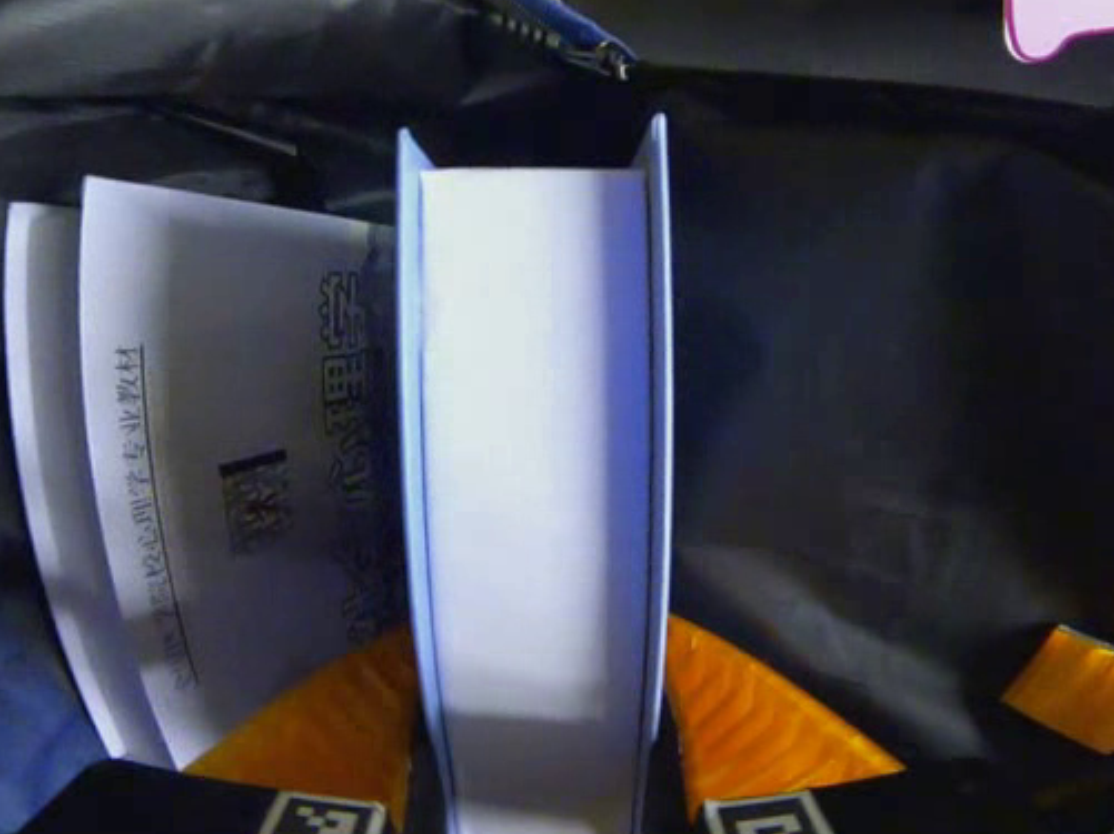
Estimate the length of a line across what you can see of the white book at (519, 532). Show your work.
Physical size ≈ 3.9 cm
Edges: (408, 534), (666, 530)
Apparent size = sqrt((666 - 408)^2 + (534 - 530)^2) = 258 px
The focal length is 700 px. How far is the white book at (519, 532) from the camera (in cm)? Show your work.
Depth = focal length * physical size / apparent size = 700 * 3.9 / 258 = 10.6 cm
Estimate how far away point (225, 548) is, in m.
0.140
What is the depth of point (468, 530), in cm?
10.0
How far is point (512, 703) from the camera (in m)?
0.100
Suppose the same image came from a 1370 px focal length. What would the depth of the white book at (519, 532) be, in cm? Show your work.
Depth = focal length * physical size / apparent size = 1370 * 3.9 / 258 = 20.7 cm
